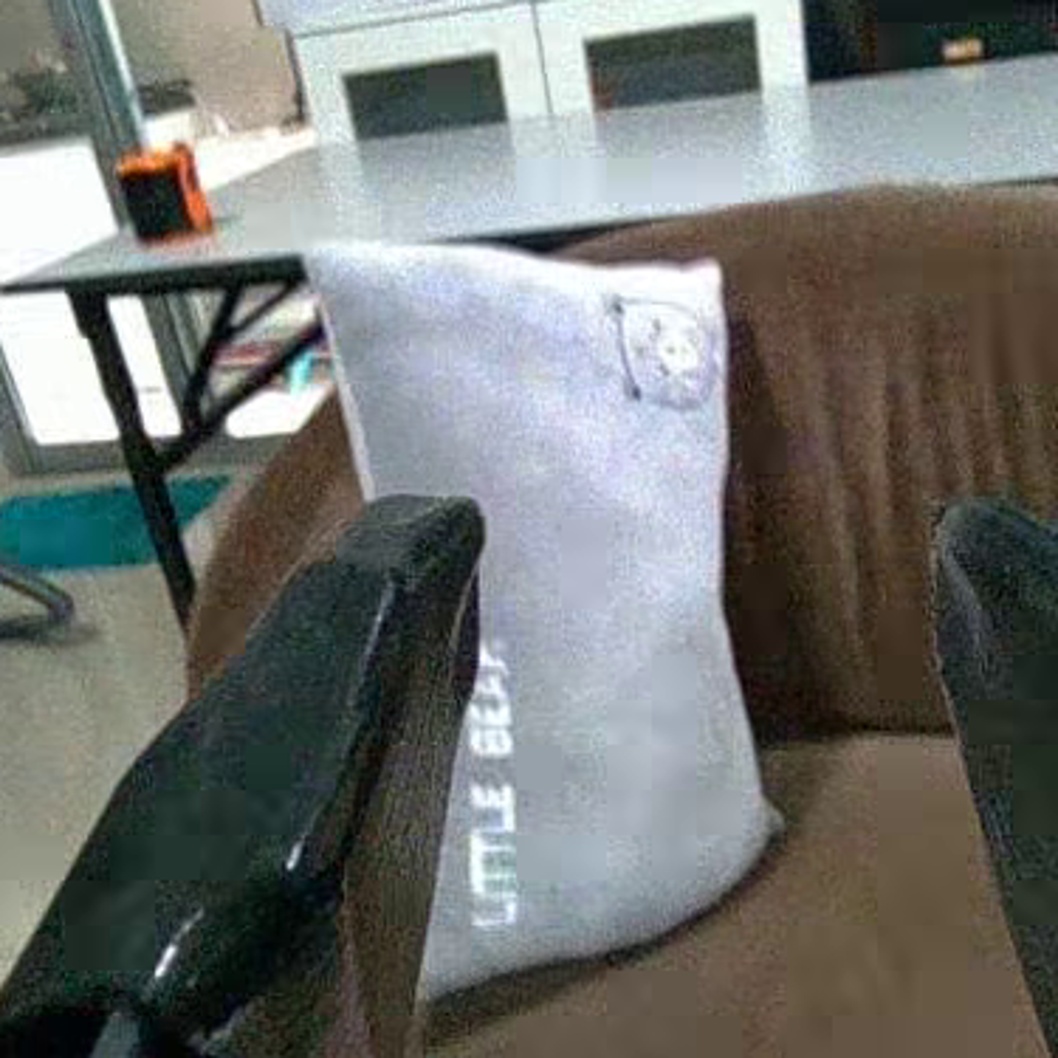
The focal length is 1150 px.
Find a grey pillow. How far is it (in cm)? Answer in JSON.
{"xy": [551, 571], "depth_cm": 61.6}
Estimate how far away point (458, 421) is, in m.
0.62
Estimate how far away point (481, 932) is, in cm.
59.7
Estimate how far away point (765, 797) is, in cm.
76.6
